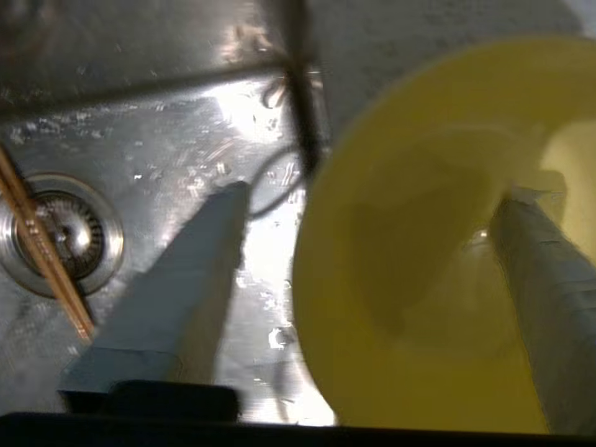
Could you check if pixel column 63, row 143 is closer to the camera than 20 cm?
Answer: No.
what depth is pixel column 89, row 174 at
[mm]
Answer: Looks like 379 mm.
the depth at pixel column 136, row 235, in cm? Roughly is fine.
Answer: Depth: 39 cm.
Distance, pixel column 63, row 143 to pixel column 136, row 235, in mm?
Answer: 102 mm
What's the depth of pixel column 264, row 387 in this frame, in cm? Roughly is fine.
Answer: About 40 cm from the camera.
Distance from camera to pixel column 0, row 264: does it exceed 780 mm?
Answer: No.
